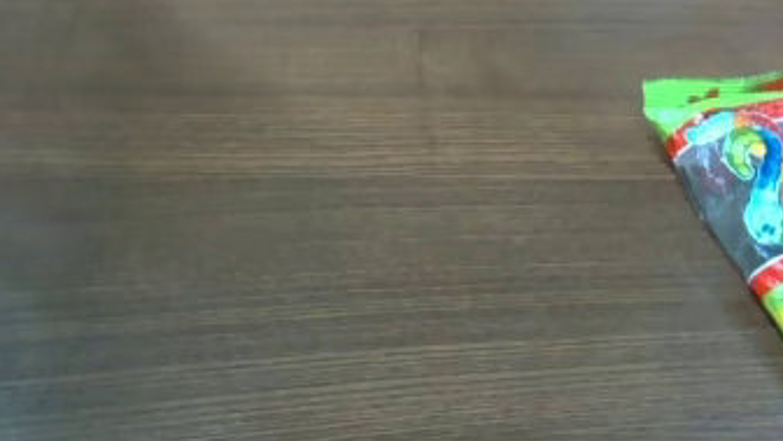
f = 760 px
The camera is 232 mm above the table.
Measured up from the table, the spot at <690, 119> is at 19 mm.
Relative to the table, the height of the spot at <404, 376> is 0 mm.
